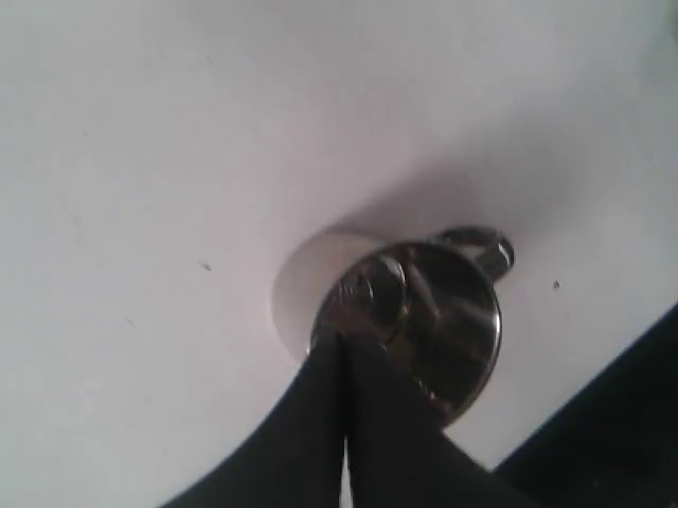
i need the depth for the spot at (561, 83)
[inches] 12
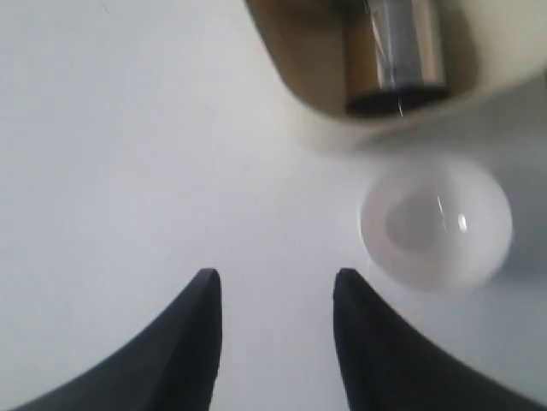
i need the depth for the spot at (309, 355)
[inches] 14
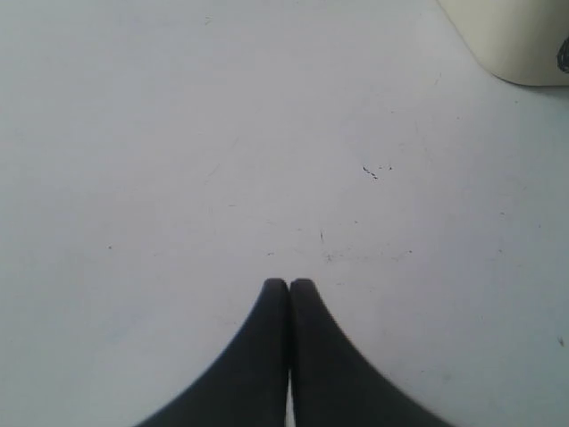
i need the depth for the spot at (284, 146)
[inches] 12
